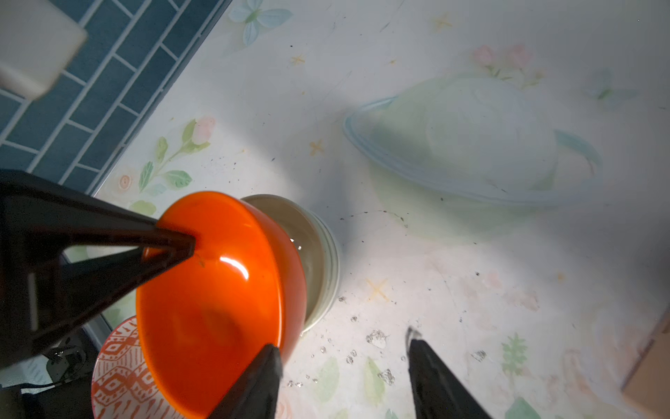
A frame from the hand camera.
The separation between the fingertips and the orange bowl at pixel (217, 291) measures 0.114 m.
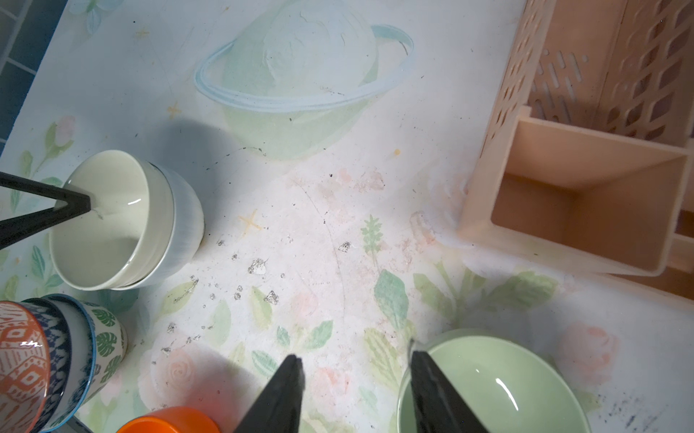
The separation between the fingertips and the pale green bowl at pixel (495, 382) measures 0.188 m.
